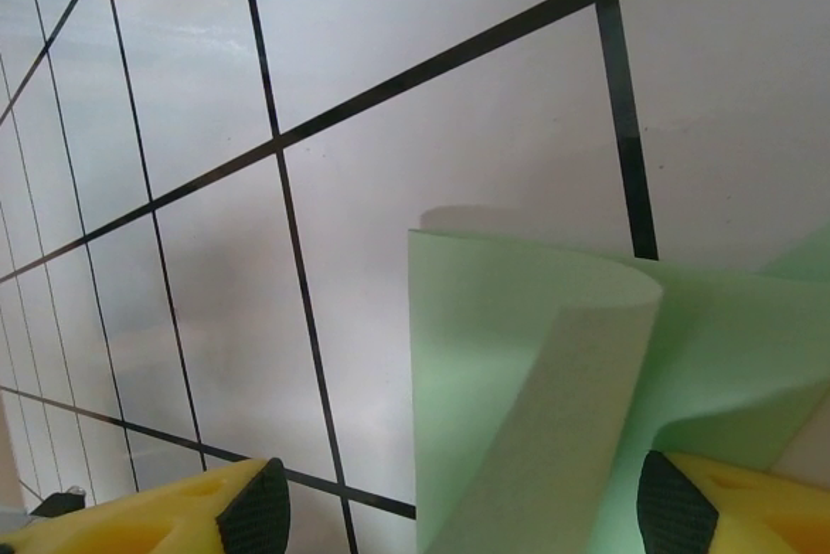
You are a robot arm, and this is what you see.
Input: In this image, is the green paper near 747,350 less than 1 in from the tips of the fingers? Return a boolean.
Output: false
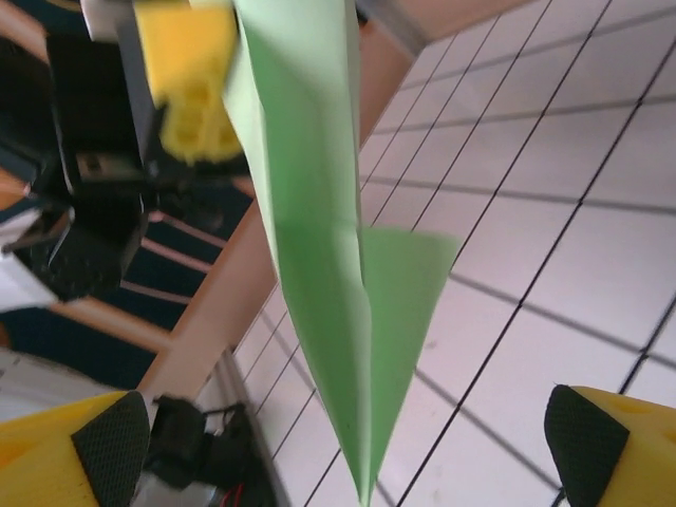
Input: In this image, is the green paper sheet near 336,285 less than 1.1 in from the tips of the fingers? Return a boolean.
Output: false
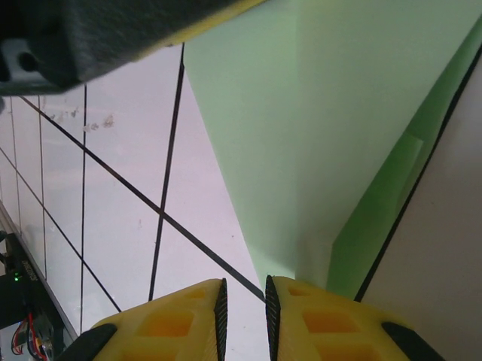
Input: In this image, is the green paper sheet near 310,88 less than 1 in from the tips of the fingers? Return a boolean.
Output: false
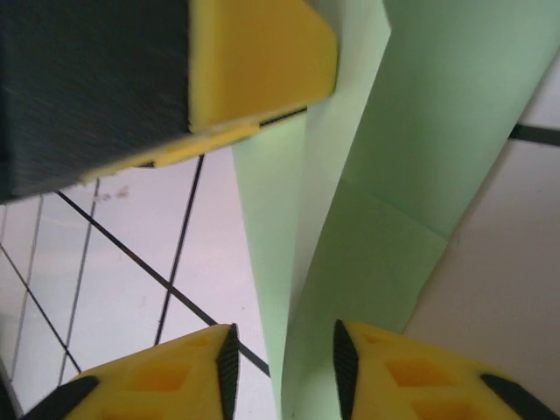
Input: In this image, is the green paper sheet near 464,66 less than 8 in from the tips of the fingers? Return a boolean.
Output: true
